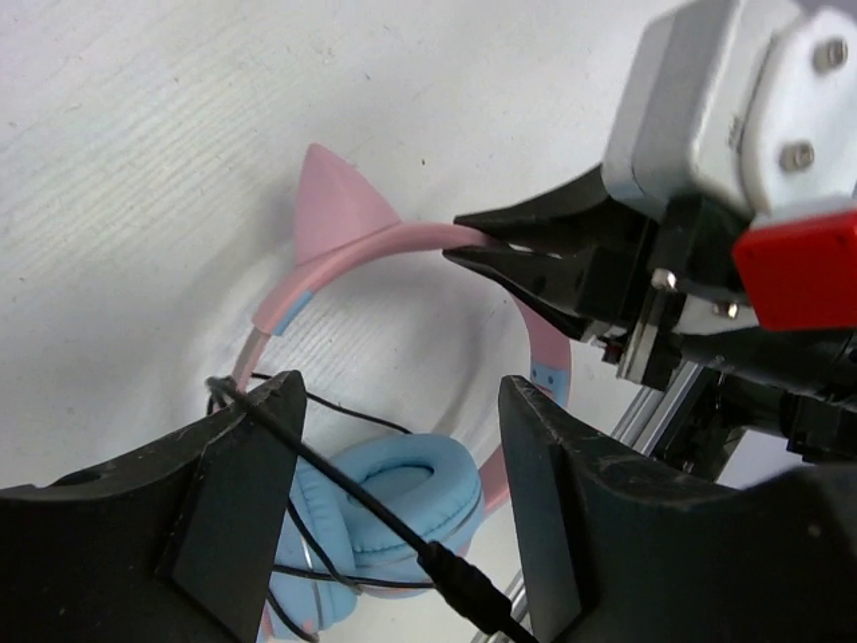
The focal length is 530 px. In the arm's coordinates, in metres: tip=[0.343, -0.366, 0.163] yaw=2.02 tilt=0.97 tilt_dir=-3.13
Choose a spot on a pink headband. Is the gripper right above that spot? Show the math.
Pink headband: pixel (360, 255)
Spot straight below the gripper: (264, 349)
Gap right in the picture ≈ 0.021 m
Gap up in the picture ≈ 0.043 m
Picture right, in the arm's axes = (cos(yaw), sin(yaw)) = (cos(2.02), sin(2.02)) = (-0.434, 0.901)
Picture up, in the arm's axes = (-sin(yaw), cos(yaw)) = (-0.901, -0.434)
Move = gap right * picture right + gap up * picture up = 0.021 * (-0.434, 0.901) + 0.043 * (-0.901, -0.434) = (-0.048, 0.000) m
Target = tip + move = (0.343, -0.366) + (-0.048, 0.000) = (0.295, -0.366) m
Length of the move = sqrt((-0.048)^2 + 0.000^2) = 0.048 m
Lined up (within 0.02 m)? 0.048 >= 0.02, so no
